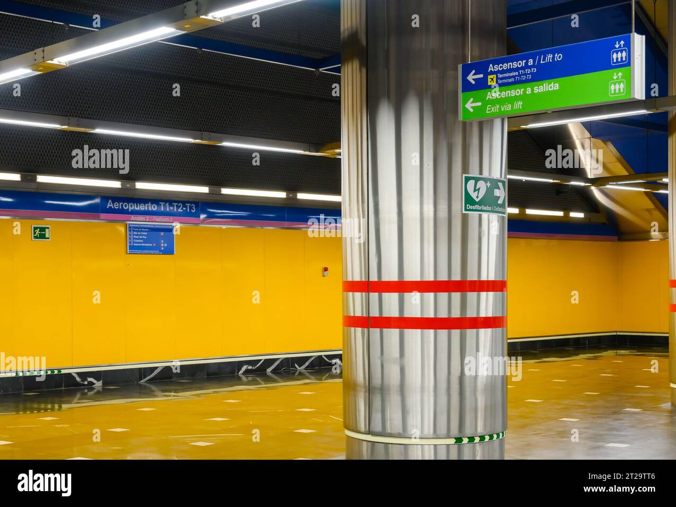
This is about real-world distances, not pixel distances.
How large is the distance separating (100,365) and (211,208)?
326 cm

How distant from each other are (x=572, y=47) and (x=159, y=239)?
30.6 ft

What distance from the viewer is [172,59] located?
43.5ft

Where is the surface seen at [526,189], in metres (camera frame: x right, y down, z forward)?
(4.43, -1.51, 20.10)

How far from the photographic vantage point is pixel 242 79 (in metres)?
14.1

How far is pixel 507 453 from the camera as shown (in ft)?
26.5

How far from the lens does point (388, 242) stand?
6341mm

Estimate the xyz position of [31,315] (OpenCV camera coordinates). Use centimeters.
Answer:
(-460, 93, 1281)

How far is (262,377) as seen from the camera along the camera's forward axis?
1501cm

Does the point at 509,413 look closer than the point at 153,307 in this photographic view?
Yes

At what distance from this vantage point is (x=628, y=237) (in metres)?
22.8

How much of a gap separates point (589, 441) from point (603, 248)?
14.9 meters

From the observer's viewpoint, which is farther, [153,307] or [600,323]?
[600,323]

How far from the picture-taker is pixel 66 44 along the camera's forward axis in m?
7.06

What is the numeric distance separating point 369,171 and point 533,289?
15.2 metres

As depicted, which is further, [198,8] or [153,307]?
[153,307]

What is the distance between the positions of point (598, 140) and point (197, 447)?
14.4m

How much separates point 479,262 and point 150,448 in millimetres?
4050

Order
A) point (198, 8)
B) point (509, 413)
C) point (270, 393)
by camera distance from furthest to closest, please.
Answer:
point (270, 393)
point (509, 413)
point (198, 8)

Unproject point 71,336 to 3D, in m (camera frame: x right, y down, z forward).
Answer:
(-4.13, 1.28, 13.22)

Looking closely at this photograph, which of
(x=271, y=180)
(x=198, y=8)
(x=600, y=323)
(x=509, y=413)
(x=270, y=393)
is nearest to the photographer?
(x=198, y=8)

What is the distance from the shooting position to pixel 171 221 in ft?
47.0
